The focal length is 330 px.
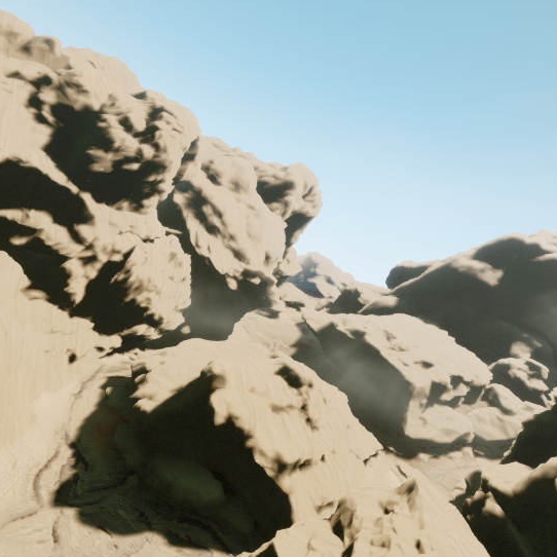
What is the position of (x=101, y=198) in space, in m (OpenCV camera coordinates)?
(-24.34, -10.87, 44.77)

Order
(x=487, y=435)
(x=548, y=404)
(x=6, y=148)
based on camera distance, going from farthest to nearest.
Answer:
(x=548, y=404) > (x=487, y=435) > (x=6, y=148)

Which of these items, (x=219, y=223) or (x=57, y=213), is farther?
(x=219, y=223)

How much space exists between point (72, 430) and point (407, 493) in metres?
29.8

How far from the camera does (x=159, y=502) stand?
26.2 metres

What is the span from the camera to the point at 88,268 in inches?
1639

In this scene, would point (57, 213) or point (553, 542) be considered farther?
point (57, 213)

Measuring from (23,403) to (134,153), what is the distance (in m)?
32.8

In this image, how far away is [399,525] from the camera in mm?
17516

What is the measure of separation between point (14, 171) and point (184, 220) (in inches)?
1240

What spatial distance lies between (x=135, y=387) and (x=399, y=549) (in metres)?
27.6

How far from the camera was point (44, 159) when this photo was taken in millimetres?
40613

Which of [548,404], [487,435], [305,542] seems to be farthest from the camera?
[548,404]

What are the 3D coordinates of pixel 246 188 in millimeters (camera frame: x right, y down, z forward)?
(-7928, -21620, 79484)

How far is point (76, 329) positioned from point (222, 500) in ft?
91.8

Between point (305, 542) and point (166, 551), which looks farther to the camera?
point (166, 551)

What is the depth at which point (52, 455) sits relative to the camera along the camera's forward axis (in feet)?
90.5

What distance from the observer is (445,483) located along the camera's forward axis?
144ft

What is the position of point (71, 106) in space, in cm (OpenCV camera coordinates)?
(-2832, -2345, 4471)

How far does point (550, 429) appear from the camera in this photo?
32642 mm

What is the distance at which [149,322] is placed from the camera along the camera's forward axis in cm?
5048

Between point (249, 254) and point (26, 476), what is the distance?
49.8m

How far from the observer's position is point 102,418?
3310 centimetres
